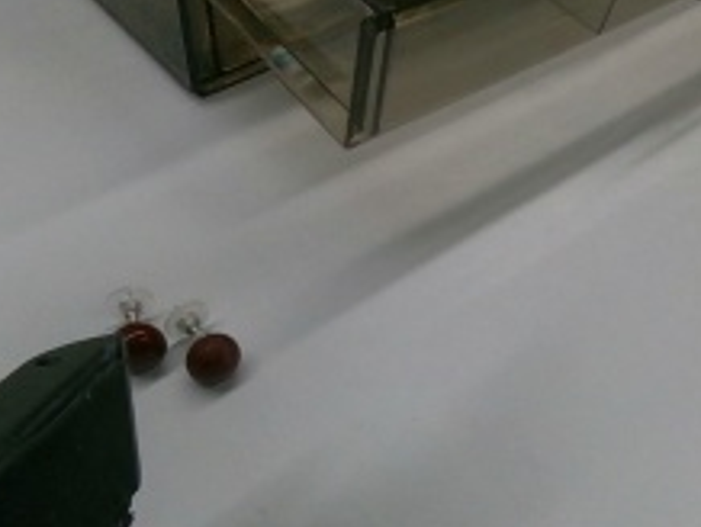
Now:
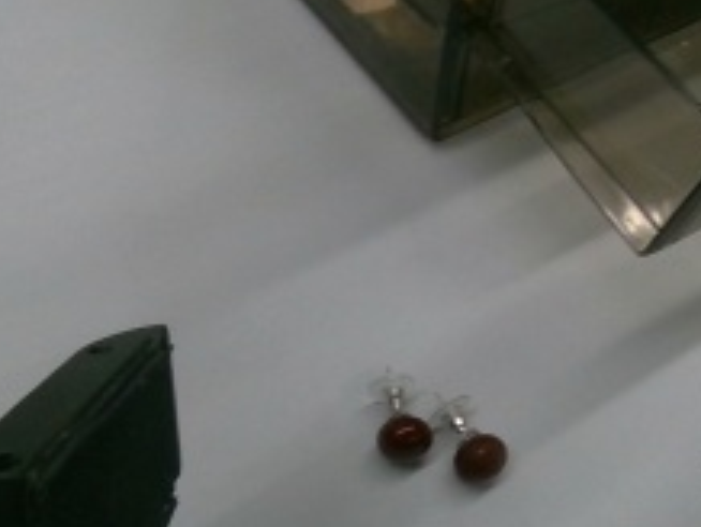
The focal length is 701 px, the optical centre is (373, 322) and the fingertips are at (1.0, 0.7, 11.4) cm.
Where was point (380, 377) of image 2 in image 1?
[121, 293]
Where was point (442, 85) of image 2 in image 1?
[187, 35]
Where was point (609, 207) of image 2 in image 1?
[322, 113]
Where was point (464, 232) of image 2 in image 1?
[223, 171]
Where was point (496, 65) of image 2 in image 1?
[236, 15]
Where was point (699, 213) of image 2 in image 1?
[382, 93]
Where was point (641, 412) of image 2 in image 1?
[386, 313]
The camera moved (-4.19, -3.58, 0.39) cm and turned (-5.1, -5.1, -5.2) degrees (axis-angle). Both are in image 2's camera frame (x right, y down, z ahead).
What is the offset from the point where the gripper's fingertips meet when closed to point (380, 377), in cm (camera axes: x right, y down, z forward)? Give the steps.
Match in image 1: (121, 293)
Lens distortion: small
Without the rotation = (121, 293) rotated by (5.1, 5.1, 5.2) degrees = (194, 212)
Parallax in x = 194 - 380 = -186 px
Pixels from centre = 194 - 373 = -179 px
Depth = (focal length * move right - pixels from centre * move ahead) / parallax = (701 * (-4.19) - (-179) * 0.39) / (-186) = (-2937.19 - (-69.81)) / (-186) = -2867.38 / (-186) = 15.4 cm
Right of the camera = (x - centre x) * depth / focal length = (380 - 373) * 15.4 / 701 = 0.2 cm
Down from the camera = (y - centre y) * depth / focal length = (377 - 322) * 15.4 / 701 = 1.2 cm
From the fingertips = (right, down, depth) - fingertips = (0.2, 1.2, 15.4) - (1.0, 0.7, 11.4) = (-0.8, 0.5, 4.0) cm
Between the fingers? no
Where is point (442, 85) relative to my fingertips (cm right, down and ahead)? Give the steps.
Match in image 1: (187, 35)
Lens distortion: small
Without the rotation = (187, 35) rotated by (5.1, 5.1, 5.2) degrees = (276, -48)
Parallax in x = 276 - 442 = -166 px
Pixels from centre = 276 - 373 = -97 px
Depth = (focal length * move right - pixels from centre * move ahead) / parallax = (701 * (-4.19) - (-97) * 0.39) / (-166) = (-2937.19 - (-37.83)) / (-166) = -2899.36 / (-166) = 17.5 cm
Right of the camera = (x - centre x) * depth / focal length = (442 - 373) * 17.5 / 701 = 1.7 cm
Down from the camera = (y - centre y) * depth / focal length = (85 - 322) * 17.5 / 701 = -5.9 cm
From the fingertips = (right, down, depth) - fingertips = (1.7, -5.9, 17.5) - (1.0, 0.7, 11.4) = (0.7, -6.6, 6.1) cm
Between the fingers? no
